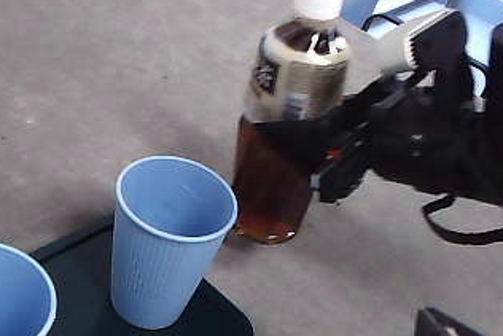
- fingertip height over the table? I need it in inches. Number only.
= 12.7
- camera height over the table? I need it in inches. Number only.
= 16.5
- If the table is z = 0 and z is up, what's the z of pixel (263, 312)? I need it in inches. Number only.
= 0.0
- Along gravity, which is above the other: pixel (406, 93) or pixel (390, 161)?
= pixel (406, 93)
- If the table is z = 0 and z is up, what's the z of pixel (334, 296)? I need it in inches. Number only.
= 0.0
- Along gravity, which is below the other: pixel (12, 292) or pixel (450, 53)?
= pixel (12, 292)
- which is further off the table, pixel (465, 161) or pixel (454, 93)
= pixel (454, 93)
